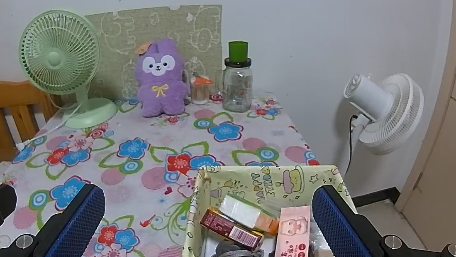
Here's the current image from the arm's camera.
Would you say the purple plush at (162,89) is wider than 0.08 metres?
1. No 2. Yes
2.
Ranking the box at (268,186) and the green lid at (236,48) by distance from the camera, which comes out farther?
1. the green lid 2. the box
1.
